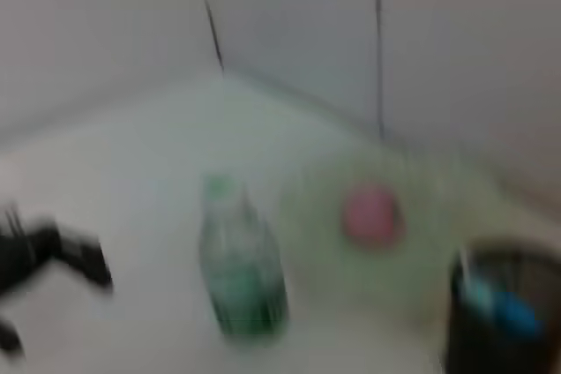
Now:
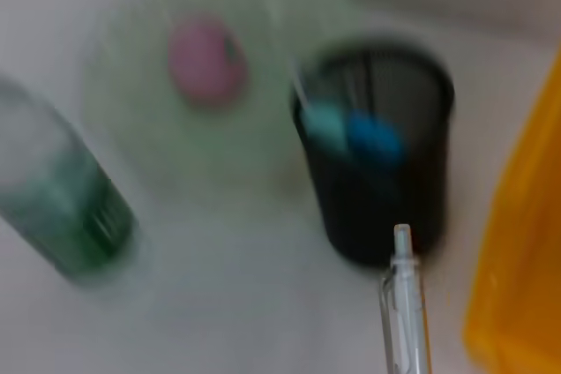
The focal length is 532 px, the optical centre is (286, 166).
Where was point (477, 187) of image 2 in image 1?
out of view
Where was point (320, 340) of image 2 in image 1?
out of view
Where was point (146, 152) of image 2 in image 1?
[298, 263]
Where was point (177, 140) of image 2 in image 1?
[326, 261]
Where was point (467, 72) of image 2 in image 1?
out of view
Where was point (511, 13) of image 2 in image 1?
out of view
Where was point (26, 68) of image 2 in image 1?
[214, 165]
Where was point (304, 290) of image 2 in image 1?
out of view
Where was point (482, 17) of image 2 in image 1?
out of view
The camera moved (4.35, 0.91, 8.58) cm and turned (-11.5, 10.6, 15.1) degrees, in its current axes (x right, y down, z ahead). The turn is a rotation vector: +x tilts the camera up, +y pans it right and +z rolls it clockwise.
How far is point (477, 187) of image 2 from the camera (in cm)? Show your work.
In image 1: out of view, so can't triangulate
Estimated depth: about 37.2 cm
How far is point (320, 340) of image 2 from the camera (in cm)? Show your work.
In image 1: out of view, so can't triangulate
Estimated depth: about 32.9 cm
